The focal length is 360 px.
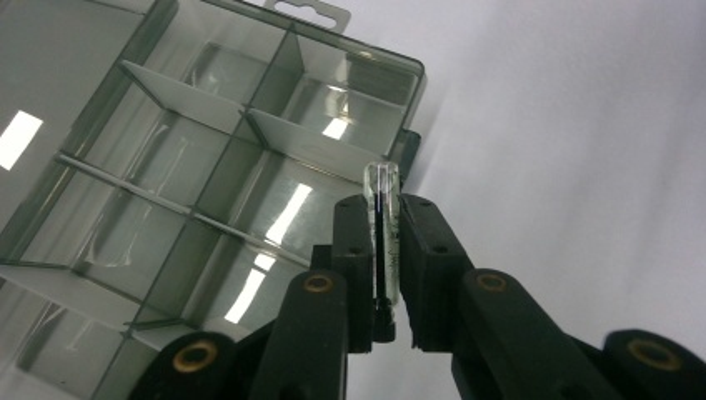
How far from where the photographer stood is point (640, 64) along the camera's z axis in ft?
0.658

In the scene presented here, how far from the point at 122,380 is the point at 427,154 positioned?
16.4cm

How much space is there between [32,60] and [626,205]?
32.9 cm

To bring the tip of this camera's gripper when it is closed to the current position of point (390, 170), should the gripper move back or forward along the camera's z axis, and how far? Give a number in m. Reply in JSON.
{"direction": "back", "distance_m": 0.019}

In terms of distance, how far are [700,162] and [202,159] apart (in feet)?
0.852

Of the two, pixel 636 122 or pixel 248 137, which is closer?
pixel 248 137

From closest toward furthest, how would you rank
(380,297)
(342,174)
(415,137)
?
(380,297)
(415,137)
(342,174)

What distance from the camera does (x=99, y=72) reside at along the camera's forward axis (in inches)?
7.86

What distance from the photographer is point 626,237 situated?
177mm

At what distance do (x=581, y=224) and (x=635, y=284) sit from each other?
0.036 m

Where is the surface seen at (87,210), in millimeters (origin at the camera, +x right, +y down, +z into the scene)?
(-136, 5, 183)

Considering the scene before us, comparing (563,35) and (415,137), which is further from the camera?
(563,35)

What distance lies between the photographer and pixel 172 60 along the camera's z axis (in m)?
0.202

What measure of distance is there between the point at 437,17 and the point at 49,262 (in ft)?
0.798

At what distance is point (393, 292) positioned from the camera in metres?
0.092

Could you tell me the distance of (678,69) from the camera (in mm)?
200

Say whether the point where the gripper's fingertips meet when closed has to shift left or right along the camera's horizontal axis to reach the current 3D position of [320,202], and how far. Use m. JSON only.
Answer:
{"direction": "left", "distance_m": 0.026}

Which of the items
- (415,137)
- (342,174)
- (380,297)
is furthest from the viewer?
(342,174)

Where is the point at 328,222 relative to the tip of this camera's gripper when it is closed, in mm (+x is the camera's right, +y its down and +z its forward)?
(-22, 4, 67)

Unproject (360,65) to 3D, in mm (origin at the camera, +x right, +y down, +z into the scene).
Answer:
(3, -64, 172)

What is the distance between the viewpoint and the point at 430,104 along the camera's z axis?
0.643 ft

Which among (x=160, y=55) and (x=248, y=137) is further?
(x=160, y=55)

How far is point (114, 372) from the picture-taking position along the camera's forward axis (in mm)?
130

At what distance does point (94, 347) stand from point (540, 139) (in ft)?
0.798

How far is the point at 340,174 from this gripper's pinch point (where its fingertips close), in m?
0.071

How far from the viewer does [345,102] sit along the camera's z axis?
19.6cm

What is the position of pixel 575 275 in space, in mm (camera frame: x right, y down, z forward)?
(107, 36, 173)
